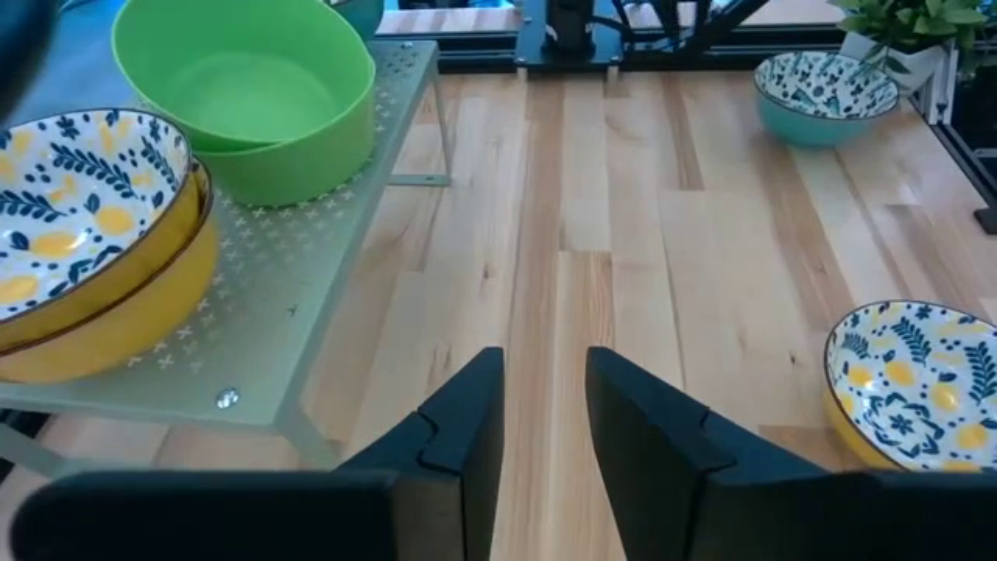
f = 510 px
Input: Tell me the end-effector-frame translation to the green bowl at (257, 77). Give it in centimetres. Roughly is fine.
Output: Go 15 centimetres left, 7 centimetres up and 22 centimetres forward.
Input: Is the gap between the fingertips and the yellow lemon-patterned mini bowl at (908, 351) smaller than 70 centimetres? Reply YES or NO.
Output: YES
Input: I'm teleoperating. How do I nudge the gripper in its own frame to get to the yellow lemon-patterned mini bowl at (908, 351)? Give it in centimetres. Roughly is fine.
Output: Using the gripper's own axes, the move from the fingertips to the yellow lemon-patterned mini bowl at (908, 351) is 25 centimetres right, 9 centimetres down and 19 centimetres forward.
